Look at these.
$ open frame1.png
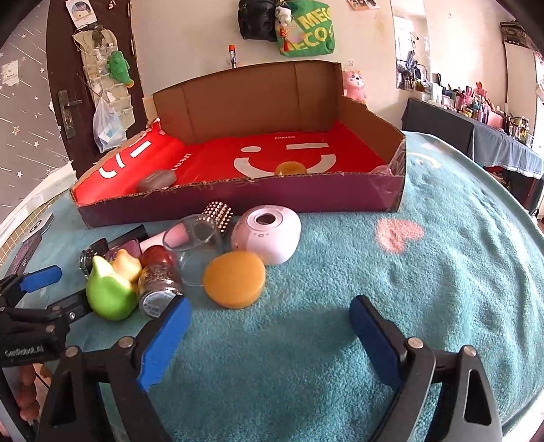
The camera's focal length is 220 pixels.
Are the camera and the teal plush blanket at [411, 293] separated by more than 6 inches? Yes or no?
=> No.
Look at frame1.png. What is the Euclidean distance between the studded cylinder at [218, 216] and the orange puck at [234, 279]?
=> 2.4 inches.
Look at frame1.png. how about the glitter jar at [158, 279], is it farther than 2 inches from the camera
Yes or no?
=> Yes.
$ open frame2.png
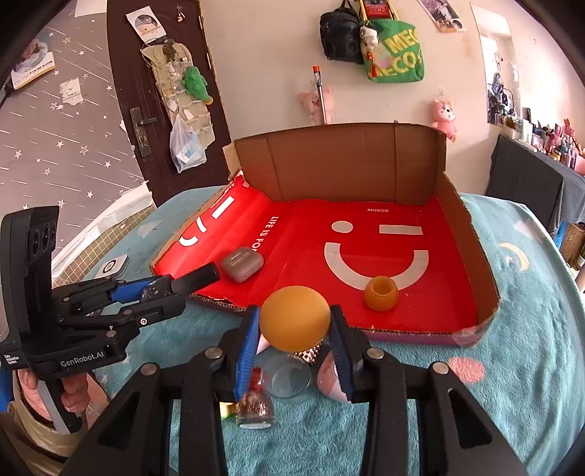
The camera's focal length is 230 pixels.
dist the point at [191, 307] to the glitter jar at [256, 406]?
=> 6.4 inches.
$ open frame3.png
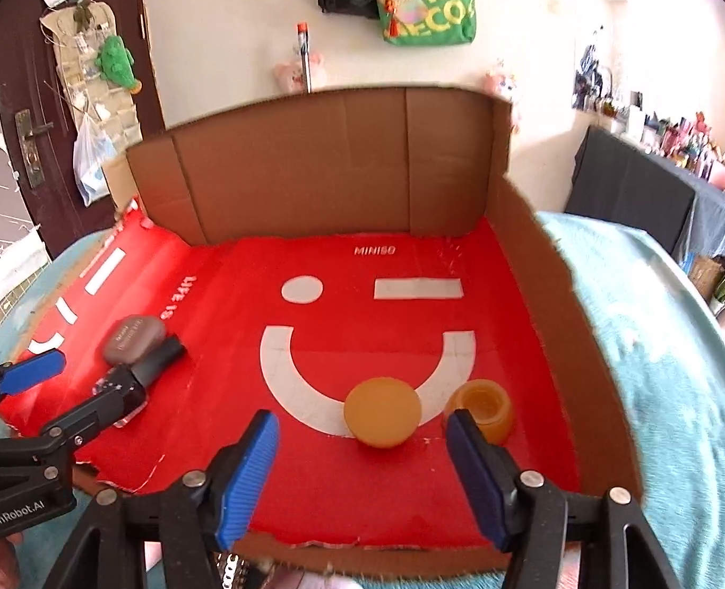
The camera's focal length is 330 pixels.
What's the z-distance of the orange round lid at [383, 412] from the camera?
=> 5.7 inches.
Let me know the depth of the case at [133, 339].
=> 7.6 inches.
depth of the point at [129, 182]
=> 10.4 inches.
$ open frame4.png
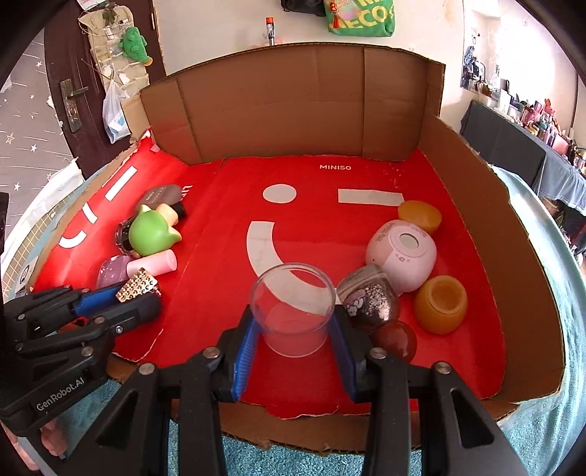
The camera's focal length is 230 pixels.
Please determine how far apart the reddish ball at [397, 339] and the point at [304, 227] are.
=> 4.4 inches.
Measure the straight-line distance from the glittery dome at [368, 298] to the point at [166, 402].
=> 4.0 inches.
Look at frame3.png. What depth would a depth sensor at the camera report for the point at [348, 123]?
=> 9.2 inches.
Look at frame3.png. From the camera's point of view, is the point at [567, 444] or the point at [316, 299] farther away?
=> The point at [316, 299].
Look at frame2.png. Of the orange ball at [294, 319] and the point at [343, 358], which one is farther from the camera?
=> The orange ball at [294, 319].
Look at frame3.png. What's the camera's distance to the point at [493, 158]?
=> 9.2 inches.
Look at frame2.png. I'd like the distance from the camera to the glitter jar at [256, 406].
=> 5.4 inches.
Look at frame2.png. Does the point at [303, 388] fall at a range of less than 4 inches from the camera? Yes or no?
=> No.
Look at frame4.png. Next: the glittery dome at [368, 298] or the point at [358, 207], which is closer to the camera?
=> The glittery dome at [368, 298].
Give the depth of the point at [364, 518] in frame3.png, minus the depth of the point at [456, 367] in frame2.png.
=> -0.8 inches.
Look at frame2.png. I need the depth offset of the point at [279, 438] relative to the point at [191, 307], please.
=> -4.9 inches.
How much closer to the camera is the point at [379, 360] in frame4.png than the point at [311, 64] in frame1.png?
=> 8.9 inches.
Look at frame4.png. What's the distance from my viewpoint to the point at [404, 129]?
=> 7.8 inches.
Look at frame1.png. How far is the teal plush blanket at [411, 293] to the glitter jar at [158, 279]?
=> 6.1 inches.
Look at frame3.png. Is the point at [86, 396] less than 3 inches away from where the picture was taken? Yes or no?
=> No.
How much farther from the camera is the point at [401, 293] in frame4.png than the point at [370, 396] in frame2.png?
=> 2.6 inches.
